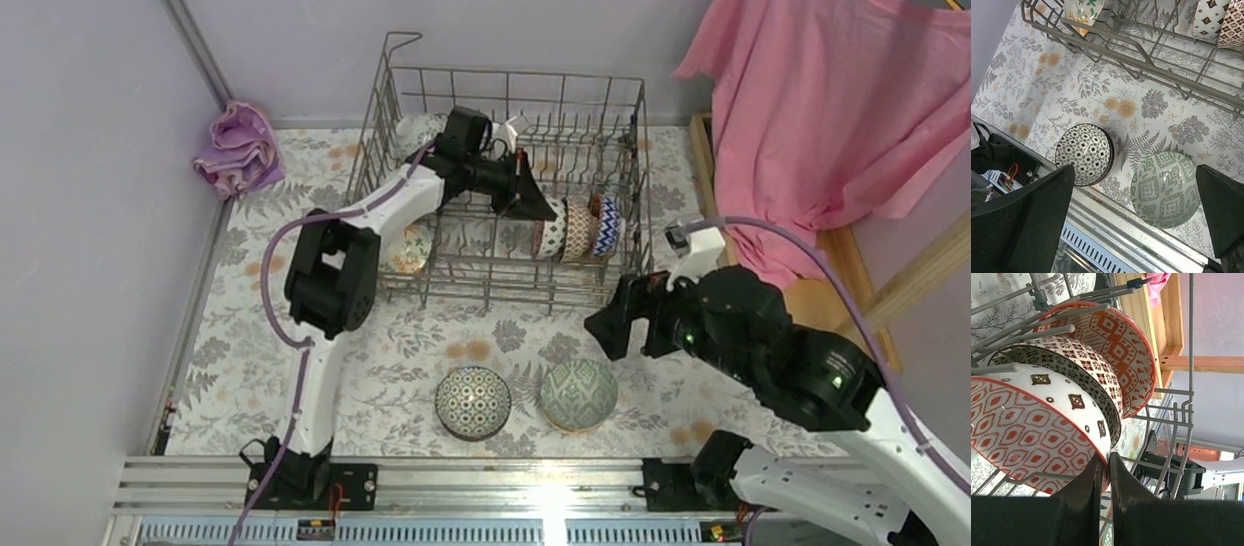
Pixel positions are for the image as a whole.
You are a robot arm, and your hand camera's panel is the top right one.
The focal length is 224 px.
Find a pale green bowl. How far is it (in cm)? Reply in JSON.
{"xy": [1164, 189], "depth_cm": 38.6}
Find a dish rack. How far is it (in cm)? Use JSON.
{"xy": [1219, 94], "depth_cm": 26.0}
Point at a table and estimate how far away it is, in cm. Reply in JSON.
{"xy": [1037, 74], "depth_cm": 58.7}
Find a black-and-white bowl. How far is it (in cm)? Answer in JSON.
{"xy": [1084, 154], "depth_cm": 41.1}
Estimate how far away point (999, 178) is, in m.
0.573
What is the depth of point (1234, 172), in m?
0.373
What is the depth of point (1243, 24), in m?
0.304
